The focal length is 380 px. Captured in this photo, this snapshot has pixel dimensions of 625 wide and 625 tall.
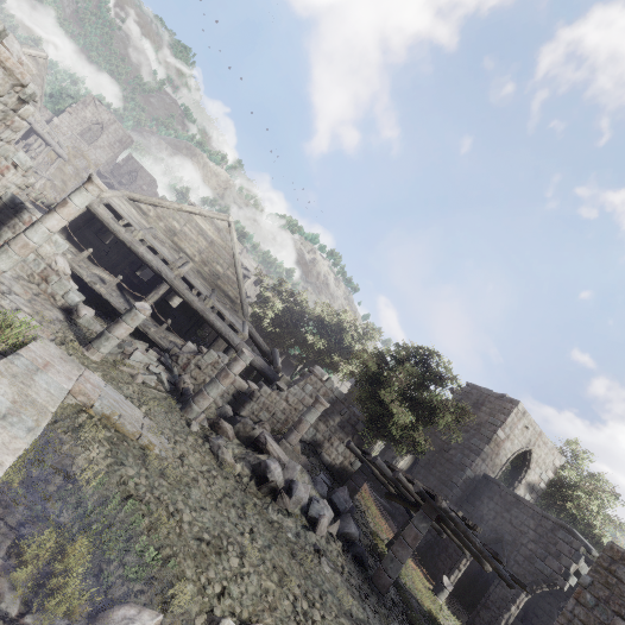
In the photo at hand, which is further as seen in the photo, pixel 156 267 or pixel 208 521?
pixel 156 267

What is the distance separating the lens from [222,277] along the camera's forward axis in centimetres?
1945

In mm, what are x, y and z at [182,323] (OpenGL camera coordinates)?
(-6472, -511, -18896)

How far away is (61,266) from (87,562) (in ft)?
35.1

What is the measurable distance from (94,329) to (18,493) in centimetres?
914

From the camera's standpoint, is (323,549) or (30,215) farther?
(30,215)

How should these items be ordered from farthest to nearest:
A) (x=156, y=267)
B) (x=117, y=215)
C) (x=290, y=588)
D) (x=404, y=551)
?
1. (x=117, y=215)
2. (x=156, y=267)
3. (x=404, y=551)
4. (x=290, y=588)

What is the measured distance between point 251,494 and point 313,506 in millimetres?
2072

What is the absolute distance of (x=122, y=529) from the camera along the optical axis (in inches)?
260

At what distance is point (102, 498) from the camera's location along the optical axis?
6.84 m

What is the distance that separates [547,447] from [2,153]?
30.2 metres

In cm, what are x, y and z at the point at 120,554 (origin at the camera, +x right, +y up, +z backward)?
(-303, -379, -616)

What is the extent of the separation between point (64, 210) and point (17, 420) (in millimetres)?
7139

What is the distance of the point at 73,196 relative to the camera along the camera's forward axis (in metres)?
10.6

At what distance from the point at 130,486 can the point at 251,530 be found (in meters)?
3.29

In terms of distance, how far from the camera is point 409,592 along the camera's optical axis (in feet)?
49.5

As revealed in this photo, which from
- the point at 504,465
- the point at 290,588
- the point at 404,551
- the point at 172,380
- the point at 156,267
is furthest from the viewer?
the point at 504,465

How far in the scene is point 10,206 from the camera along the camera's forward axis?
12.2 metres

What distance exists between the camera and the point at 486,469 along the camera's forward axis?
2259 cm

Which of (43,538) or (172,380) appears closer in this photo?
(43,538)

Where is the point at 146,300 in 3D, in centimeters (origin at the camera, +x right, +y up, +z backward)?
(-699, 57, -1596)

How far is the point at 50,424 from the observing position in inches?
291

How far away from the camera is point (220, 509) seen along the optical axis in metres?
9.20
